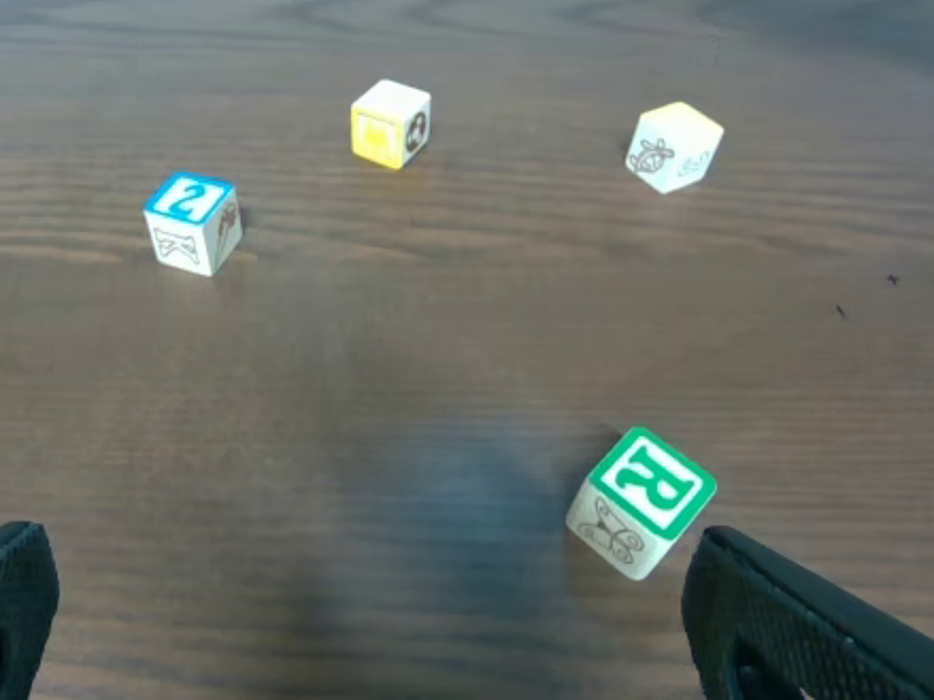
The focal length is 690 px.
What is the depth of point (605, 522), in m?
0.210
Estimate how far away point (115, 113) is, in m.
0.393
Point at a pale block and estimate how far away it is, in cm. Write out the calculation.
Position in the image: (192, 209)
Endpoints: (146, 214), (242, 233)
Size in the image = sqrt((242 - 146)^2 + (233 - 214)^2) = 98 px
Real size: about 4.3 cm
Depth = focal length * real size / size in the image = 690 * 4.3 / 98 = 30.3 cm
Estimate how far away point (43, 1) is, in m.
0.488
